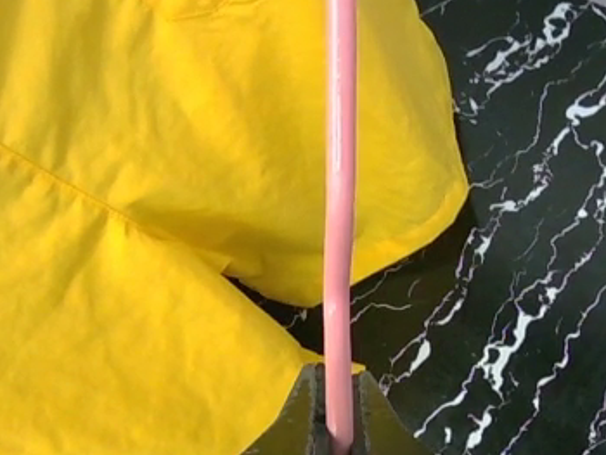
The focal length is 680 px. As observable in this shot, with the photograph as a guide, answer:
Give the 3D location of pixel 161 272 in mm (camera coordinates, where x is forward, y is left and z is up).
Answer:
(368, 75, -25)

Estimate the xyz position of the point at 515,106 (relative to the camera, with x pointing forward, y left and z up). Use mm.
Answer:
(577, -181, 103)

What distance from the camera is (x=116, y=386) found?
363mm

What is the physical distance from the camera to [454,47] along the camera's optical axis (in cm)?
62.3

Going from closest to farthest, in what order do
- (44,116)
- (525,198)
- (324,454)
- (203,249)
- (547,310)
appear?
(324,454)
(44,116)
(203,249)
(547,310)
(525,198)

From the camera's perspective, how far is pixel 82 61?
0.298 meters

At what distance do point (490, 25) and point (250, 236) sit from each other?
1.102ft

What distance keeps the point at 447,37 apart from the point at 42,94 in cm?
43.0

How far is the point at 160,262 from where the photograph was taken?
14.37 inches

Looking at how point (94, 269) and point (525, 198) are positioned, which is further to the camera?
point (525, 198)

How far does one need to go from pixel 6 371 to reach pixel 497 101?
44.1 cm

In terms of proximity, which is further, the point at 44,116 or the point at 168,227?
the point at 168,227

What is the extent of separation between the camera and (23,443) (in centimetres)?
32.8

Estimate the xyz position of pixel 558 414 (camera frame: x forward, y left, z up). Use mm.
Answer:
(464, -183, -134)

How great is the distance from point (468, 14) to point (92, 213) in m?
0.435

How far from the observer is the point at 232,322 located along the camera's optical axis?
408 mm

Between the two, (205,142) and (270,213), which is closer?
(205,142)

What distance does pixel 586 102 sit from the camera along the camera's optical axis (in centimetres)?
55.6

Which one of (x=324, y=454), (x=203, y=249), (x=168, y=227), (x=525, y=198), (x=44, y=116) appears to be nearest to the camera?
(x=324, y=454)

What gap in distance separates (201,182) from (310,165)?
2.89 inches

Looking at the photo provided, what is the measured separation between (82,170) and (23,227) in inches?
1.44

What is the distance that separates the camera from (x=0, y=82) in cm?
28.0

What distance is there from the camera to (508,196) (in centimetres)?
54.6
